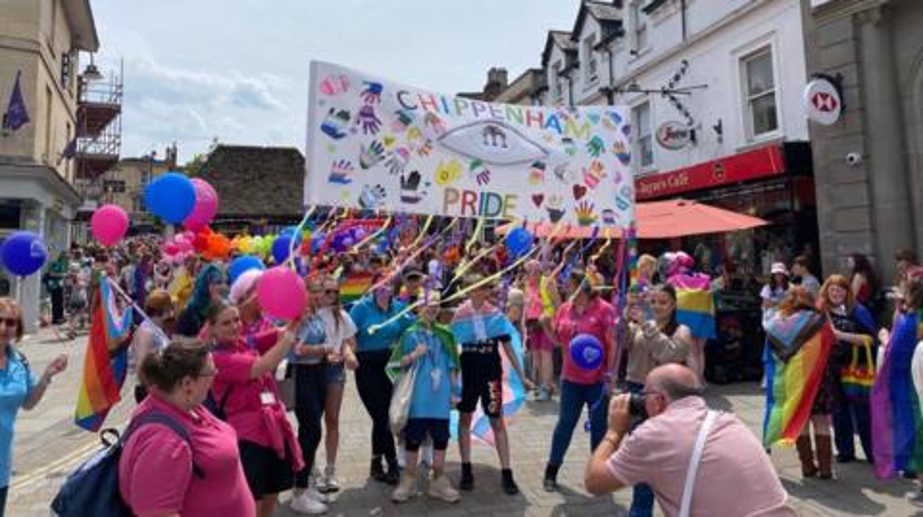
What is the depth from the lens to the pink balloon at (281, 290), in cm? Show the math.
Edge pixels: (281, 265), (281, 321)
Actual size parallel to the image plane ≈ 30.4 cm
Size in the image = 321 - 265 = 56 px
Focal length ≈ 630 px
Distance = focal length * actual size / size in the image = 630 * 30.4 / 56 = 342.0 cm
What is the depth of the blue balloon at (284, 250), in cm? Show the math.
Edge pixels: (286, 232), (277, 264)
Actual size parallel to the image plane ≈ 34.4 cm
Size in the image = sqrt((286 - 277)^2 + (264 - 232)^2) = 33 px
Distance = focal length * actual size / size in the image = 630 * 34.4 / 33 = 656.7 cm
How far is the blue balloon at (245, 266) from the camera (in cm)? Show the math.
Edge pixels: (226, 276), (262, 260)
Actual size parallel to the image plane ≈ 31.4 cm
Size in the image = sqrt((262 - 226)^2 + (276 - 260)^2) = 39 px
Distance = focal length * actual size / size in the image = 630 * 31.4 / 39 = 507.2 cm
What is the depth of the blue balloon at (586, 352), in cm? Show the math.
Edge pixels: (568, 351), (604, 351)
Actual size parallel to the image plane ≈ 26.4 cm
Size in the image = 604 - 568 = 36 px
Distance = focal length * actual size / size in the image = 630 * 26.4 / 36 = 462.0 cm
